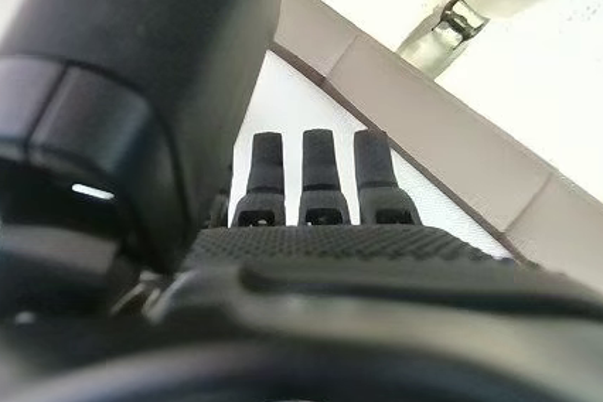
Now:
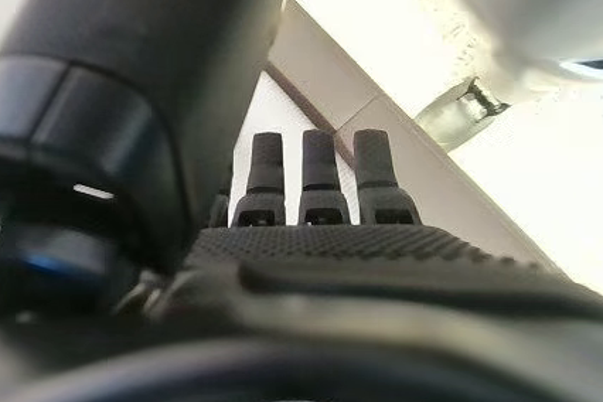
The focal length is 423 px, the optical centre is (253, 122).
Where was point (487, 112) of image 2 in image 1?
[462, 37]
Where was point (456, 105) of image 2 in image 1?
[431, 36]
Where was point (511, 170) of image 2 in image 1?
[491, 88]
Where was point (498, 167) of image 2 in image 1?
[478, 88]
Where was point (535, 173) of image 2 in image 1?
[514, 86]
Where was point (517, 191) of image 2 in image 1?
[499, 108]
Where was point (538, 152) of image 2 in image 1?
[513, 65]
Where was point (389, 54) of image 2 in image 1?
out of view
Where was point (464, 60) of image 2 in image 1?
out of view
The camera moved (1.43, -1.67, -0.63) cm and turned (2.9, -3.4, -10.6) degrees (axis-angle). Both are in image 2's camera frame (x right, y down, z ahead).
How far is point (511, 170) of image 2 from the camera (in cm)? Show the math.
Same point in image 1: (491, 88)
Lens distortion: small
Corrected for the turn = (491, 88) rotated by (-2.9, 3.4, 10.6) degrees = (525, 157)
Parallax in x = 525 - 511 = 14 px
Pixels from centre = 525 - 253 = 272 px
Depth = (focal length · move right - pixels from centre · move ahead) / parallax = (423 · 1.43 - 272 · (-0.63)) / 14 = (604.89 - (-171.36)) / 14 = 776.25 / 14 = 55.4 cm
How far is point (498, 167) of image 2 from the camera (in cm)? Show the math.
Same point in image 1: (478, 88)
Lens distortion: small
Corrected for the turn = (478, 88) rotated by (-2.9, 3.4, 10.6) degrees = (512, 154)
Parallax in x = 512 - 498 = 14 px
Pixels from centre = 512 - 253 = 259 px
Depth = (focal length · move right - pixels from centre · move ahead) / parallax = (423 · 1.43 - 259 · (-0.63)) / 14 = (604.89 - (-163.17)) / 14 = 768.06 / 14 = 54.9 cm
